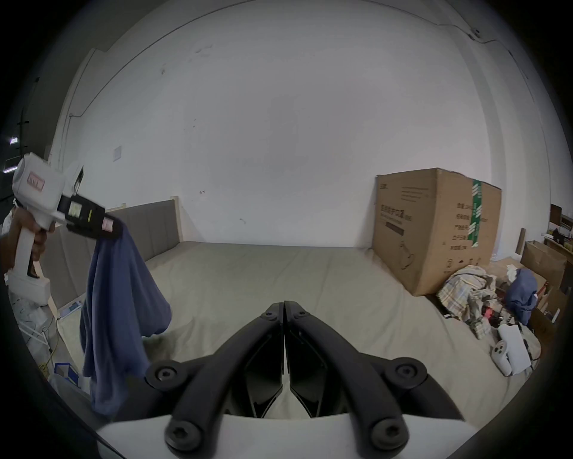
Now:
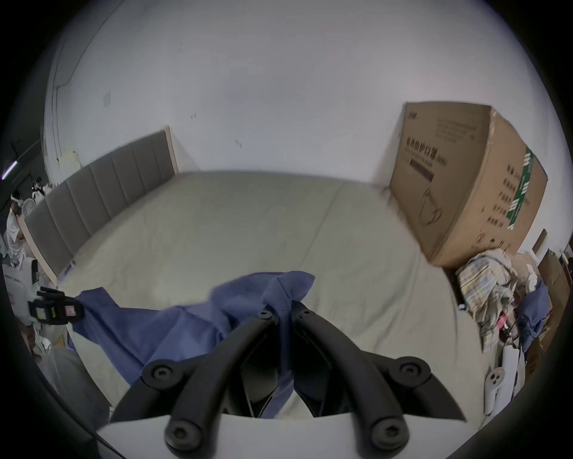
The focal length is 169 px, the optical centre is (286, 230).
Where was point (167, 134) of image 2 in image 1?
[176, 203]
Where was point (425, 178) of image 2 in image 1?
[398, 234]
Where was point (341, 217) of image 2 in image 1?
[338, 276]
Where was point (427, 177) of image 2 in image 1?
[399, 233]
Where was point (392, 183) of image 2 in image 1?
[374, 244]
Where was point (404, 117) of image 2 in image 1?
[377, 188]
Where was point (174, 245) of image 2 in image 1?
[202, 304]
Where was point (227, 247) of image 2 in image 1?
[252, 304]
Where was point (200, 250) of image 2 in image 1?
[229, 307]
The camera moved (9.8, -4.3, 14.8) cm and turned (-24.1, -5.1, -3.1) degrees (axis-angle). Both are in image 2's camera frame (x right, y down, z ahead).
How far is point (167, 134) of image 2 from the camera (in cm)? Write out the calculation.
Match in image 1: (176, 203)
Lens distortion: too large to triangulate
Depth by eye ≈ 92.3 cm
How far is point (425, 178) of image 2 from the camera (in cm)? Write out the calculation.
Match in image 1: (398, 234)
Lens distortion: too large to triangulate
Depth by eye ≈ 47.8 cm
